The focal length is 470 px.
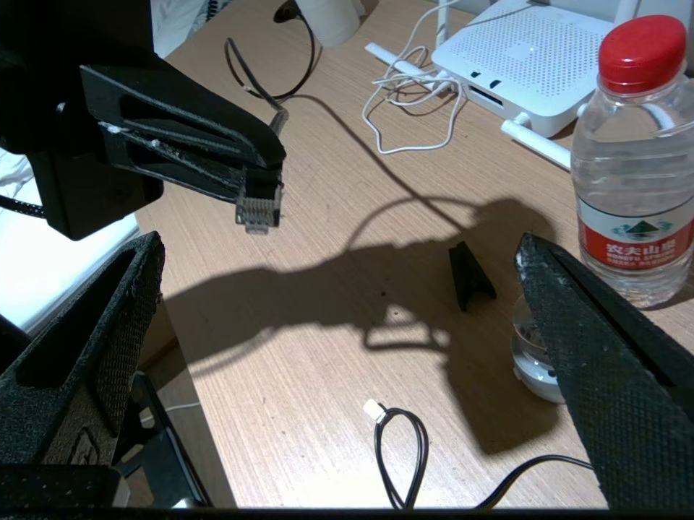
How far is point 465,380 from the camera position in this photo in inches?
14.94

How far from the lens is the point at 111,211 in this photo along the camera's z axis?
0.201 metres

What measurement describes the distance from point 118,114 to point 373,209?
1.246 feet

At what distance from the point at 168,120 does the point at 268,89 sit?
64.7cm

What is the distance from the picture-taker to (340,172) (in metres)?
0.570

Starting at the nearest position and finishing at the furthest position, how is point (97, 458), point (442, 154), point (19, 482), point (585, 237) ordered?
point (19, 482) → point (97, 458) → point (585, 237) → point (442, 154)

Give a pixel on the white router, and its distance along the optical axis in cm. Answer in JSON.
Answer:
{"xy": [525, 66], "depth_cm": 48.7}

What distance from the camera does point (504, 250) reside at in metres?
0.426

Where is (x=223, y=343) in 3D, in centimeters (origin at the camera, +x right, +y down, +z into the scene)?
(-13.8, 9.2, 50.5)

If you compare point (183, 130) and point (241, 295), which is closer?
point (183, 130)

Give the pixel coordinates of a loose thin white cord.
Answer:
[410, 109]

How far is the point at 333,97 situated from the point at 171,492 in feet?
1.769

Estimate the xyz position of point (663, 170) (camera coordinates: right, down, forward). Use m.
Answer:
(0.161, -0.046, 0.255)

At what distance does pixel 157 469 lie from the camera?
523 mm

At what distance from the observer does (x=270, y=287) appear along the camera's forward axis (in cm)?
51.9

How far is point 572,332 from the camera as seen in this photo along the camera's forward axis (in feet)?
0.319

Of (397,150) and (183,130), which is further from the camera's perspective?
(397,150)

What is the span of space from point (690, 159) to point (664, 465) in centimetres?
23.3

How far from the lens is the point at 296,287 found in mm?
503
